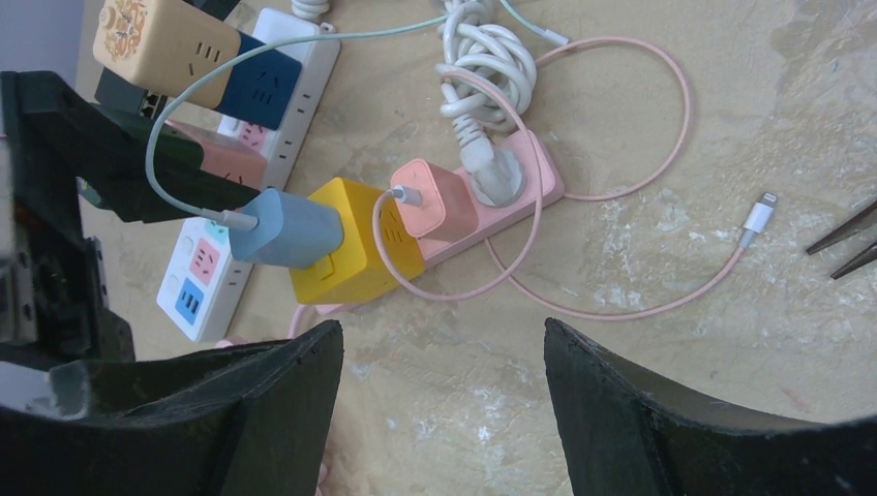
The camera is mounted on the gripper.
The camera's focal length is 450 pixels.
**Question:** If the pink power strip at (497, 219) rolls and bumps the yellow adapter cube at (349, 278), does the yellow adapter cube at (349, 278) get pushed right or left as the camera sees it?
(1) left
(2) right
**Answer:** 1

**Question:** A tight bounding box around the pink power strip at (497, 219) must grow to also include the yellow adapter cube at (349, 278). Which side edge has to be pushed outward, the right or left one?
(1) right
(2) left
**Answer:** 2

